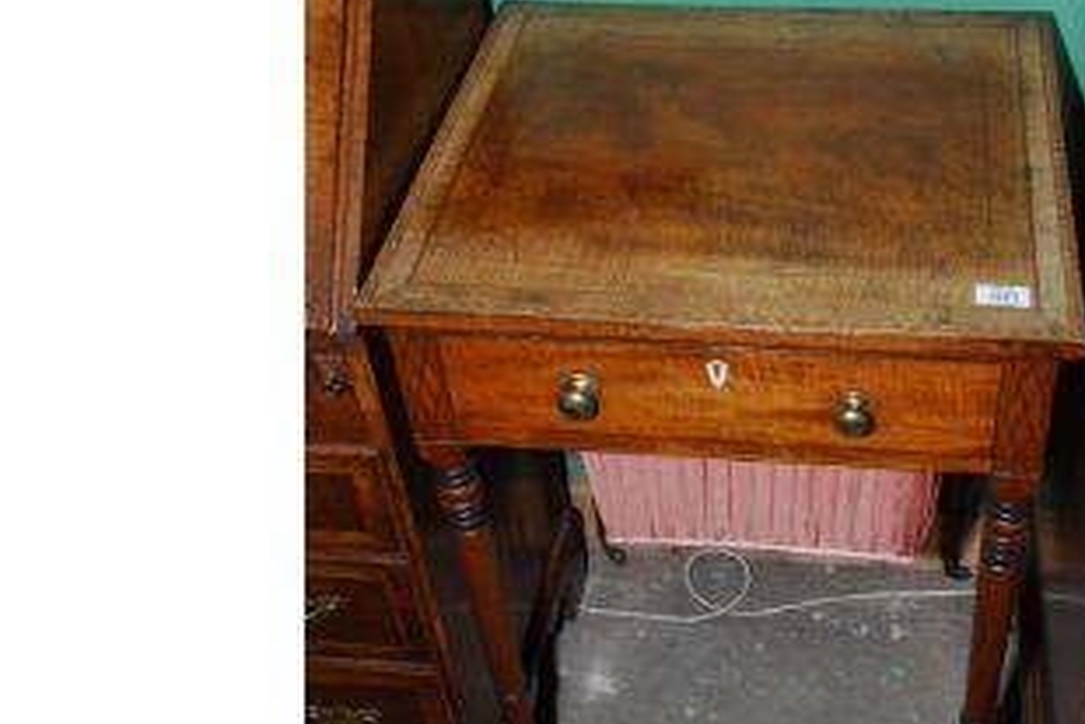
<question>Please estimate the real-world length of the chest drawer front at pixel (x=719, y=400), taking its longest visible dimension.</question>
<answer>0.4 meters</answer>
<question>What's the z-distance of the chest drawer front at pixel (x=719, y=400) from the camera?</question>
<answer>1.4 meters</answer>
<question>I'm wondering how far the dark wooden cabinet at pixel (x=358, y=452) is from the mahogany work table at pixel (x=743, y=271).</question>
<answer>0.3 meters</answer>
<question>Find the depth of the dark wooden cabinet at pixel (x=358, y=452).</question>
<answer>1.4 meters</answer>
